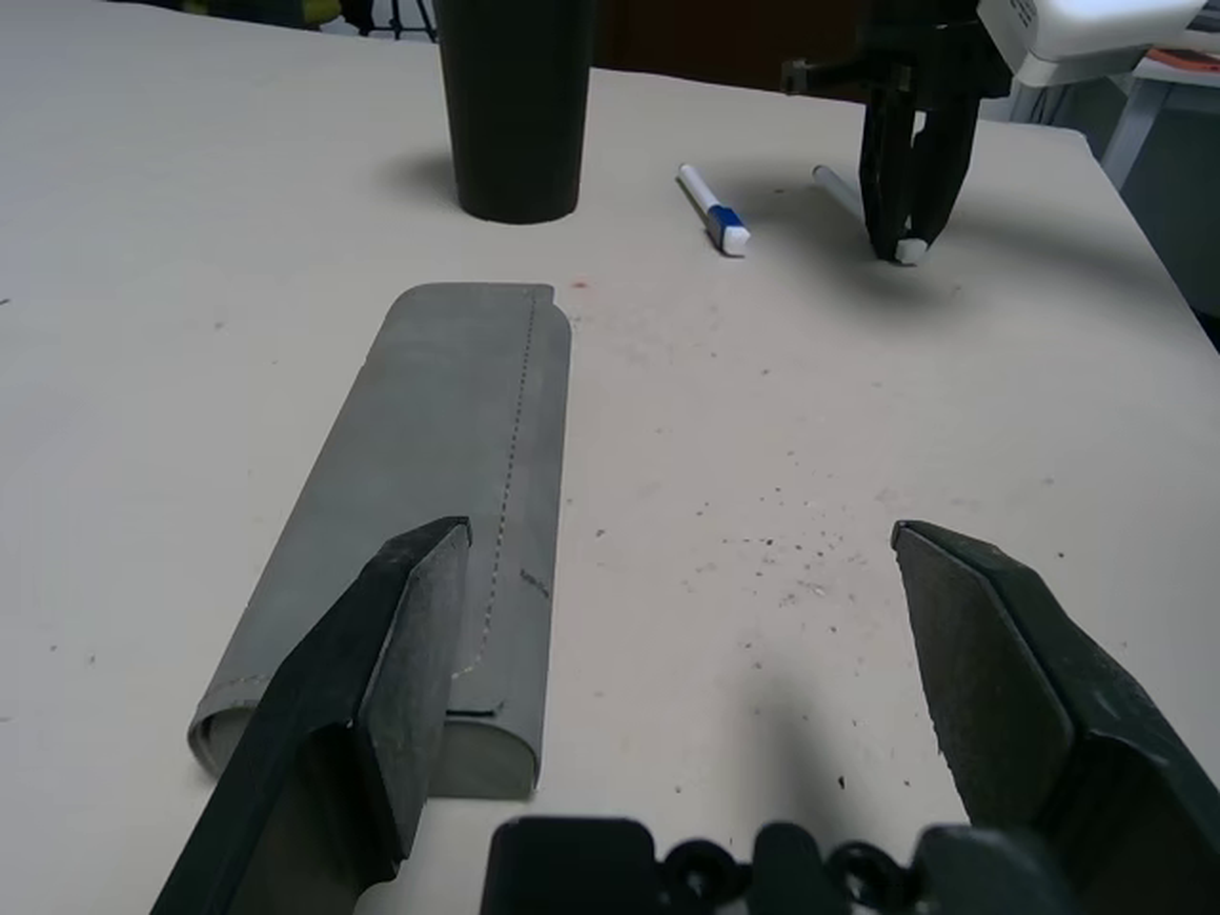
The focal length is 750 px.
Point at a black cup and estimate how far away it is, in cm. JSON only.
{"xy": [515, 56], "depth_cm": 30.3}
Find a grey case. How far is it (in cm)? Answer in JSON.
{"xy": [450, 418], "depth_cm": 18.0}
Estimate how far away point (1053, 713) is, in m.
0.075
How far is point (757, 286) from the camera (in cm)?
31.2
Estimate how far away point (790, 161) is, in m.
0.456
